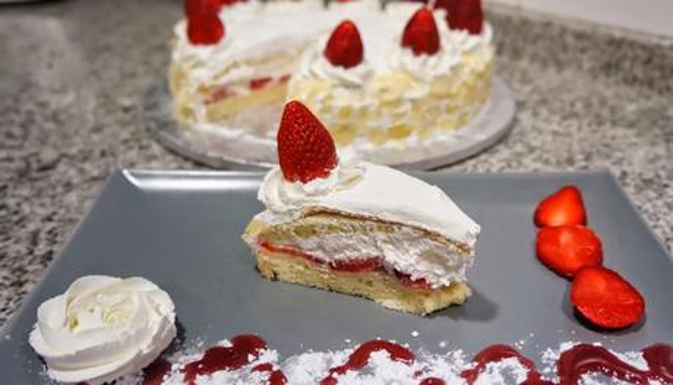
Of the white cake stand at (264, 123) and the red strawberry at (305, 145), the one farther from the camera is the white cake stand.
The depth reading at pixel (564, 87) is 96.1 cm.
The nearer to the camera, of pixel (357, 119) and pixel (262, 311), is pixel (262, 311).
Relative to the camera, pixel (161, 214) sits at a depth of 71.4 cm.
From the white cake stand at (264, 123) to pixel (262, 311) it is 26.1 cm.
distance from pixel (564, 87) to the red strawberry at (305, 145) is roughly 38.6 cm
